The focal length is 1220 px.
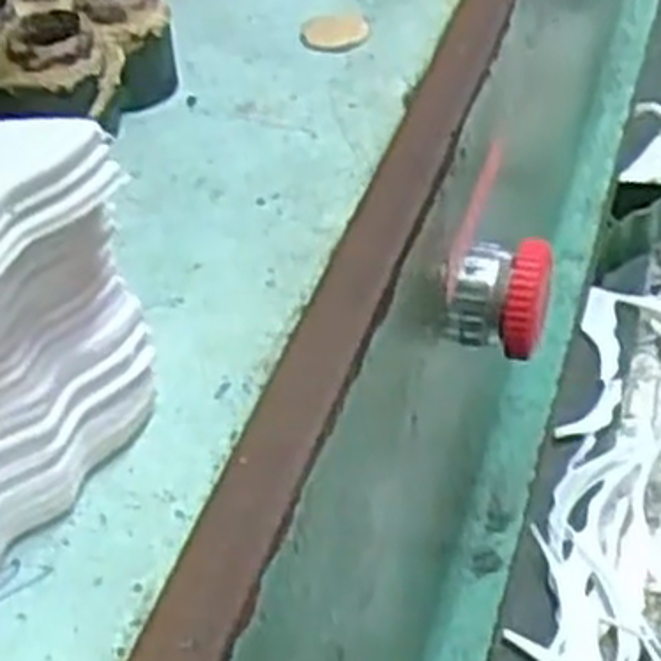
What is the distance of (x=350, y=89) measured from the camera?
1.182ft

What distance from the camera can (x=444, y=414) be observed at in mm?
508

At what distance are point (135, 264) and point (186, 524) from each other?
85mm

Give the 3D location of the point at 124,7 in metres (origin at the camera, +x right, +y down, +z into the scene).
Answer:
(-0.057, -0.090, 0.343)

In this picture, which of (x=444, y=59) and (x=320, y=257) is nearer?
(x=320, y=257)

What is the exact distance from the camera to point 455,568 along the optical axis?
46.5cm

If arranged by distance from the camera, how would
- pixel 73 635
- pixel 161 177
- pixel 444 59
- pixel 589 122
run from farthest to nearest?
pixel 589 122 → pixel 444 59 → pixel 161 177 → pixel 73 635

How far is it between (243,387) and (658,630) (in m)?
0.388

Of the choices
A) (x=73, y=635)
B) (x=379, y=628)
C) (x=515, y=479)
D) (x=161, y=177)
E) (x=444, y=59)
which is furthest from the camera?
(x=515, y=479)

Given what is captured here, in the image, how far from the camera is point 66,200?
8.03 inches

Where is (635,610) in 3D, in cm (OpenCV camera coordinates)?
(14.3, 13.1, 57.2)

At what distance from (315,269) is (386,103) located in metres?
0.078

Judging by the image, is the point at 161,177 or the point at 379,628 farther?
the point at 379,628

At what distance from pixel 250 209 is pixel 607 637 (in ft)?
1.102

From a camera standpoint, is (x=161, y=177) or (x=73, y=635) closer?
(x=73, y=635)

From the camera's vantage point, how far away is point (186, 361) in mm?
272

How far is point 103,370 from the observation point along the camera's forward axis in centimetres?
23.5

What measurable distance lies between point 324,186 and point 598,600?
1.064ft

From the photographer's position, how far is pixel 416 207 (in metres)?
0.316

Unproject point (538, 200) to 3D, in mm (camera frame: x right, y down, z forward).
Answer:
(136, -85, 808)

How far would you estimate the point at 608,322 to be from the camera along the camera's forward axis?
0.731 metres

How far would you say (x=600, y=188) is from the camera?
2.171 ft

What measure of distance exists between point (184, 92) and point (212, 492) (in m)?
0.161
